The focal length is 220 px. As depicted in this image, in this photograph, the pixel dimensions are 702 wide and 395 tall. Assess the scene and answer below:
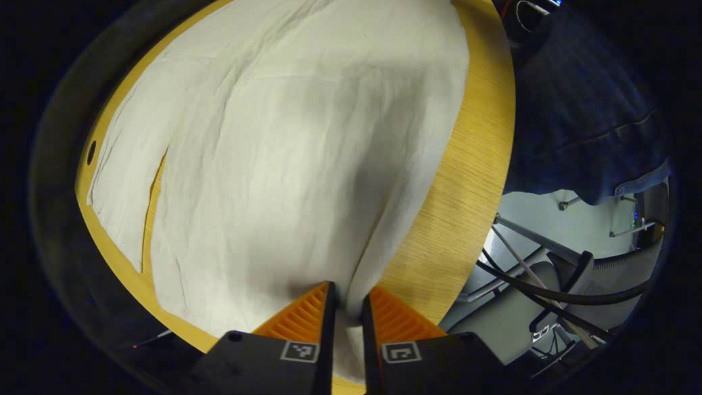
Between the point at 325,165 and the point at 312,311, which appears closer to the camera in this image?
the point at 312,311

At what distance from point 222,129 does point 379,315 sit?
0.623 feet

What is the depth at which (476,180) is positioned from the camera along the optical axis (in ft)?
0.445

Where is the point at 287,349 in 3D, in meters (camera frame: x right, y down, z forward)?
(-0.025, 0.068, 0.063)

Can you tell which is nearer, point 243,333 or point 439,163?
point 243,333

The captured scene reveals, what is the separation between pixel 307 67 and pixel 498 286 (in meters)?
0.730

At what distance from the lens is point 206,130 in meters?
0.151

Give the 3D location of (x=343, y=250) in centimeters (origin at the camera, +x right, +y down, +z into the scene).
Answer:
(-0.5, 4.0, 13.8)

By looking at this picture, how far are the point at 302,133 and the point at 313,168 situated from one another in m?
0.030

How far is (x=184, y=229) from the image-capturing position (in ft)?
0.478

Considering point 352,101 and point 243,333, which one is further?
point 352,101

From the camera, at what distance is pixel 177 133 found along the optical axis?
15.4 centimetres

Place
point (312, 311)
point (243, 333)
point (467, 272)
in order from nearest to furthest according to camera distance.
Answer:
1. point (243, 333)
2. point (312, 311)
3. point (467, 272)

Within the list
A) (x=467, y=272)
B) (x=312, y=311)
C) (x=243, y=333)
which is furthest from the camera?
(x=467, y=272)

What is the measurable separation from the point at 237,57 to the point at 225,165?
0.137 m

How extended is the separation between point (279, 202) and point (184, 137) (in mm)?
130

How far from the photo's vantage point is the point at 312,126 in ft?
0.471

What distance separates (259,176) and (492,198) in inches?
6.67

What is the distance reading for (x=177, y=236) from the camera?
0.478 feet

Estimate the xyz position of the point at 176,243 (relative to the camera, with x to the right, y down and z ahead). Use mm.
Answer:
(-159, 48, 145)

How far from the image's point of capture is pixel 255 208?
0.466 ft

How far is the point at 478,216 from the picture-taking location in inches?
5.30

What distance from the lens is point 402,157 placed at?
13.8 cm
